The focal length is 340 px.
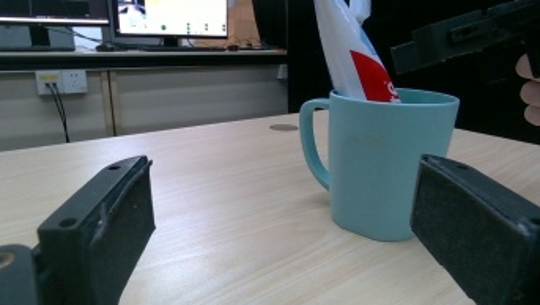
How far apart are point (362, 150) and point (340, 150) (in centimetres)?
1.7

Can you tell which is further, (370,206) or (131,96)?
(131,96)

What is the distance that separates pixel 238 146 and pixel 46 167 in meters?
0.230

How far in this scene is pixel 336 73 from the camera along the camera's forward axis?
0.259m

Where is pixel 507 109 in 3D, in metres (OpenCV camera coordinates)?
(0.719, -0.131, 1.075)

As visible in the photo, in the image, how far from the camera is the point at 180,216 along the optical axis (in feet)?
0.905

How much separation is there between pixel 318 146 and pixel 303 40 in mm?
1068

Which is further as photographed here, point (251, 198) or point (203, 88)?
point (203, 88)

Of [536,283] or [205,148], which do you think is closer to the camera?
[536,283]

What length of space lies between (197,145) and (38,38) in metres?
1.568

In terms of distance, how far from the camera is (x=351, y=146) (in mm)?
234

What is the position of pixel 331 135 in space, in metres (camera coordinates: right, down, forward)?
(0.044, -0.012, 0.252)

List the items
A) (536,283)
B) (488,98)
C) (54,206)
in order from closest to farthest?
(536,283) < (54,206) < (488,98)

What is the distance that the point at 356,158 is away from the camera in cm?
23.3

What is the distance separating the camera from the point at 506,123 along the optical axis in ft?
3.552

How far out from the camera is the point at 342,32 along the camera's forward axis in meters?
0.247

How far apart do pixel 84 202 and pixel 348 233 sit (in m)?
0.221

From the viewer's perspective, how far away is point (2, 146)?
3.848 feet

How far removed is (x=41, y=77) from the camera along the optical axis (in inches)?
47.07

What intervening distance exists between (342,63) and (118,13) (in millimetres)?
1684

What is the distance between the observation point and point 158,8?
1.685 m

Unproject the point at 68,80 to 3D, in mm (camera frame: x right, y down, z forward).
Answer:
(-768, -273, 1252)

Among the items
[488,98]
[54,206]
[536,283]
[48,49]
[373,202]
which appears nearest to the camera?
[536,283]
